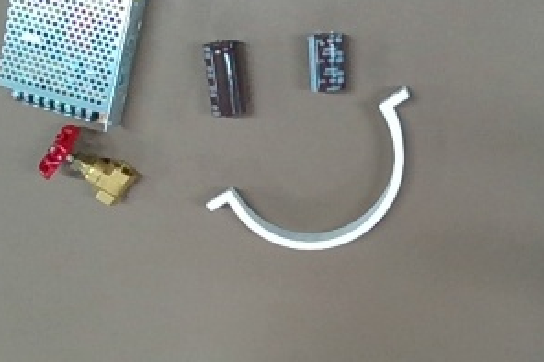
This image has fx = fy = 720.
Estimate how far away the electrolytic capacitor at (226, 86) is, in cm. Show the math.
True size ≈ 6.2 cm
Edges: (223, 40), (228, 116)
Size in pixels = sqrt((228 - 223)^2 + (116 - 40)^2) = 76 px
Distance from the camera = focal length * true size / size in pixels = 720 * 6.2 / 76 = 58.7 cm
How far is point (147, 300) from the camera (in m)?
0.665
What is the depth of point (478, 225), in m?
0.632
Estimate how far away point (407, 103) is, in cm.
61.3
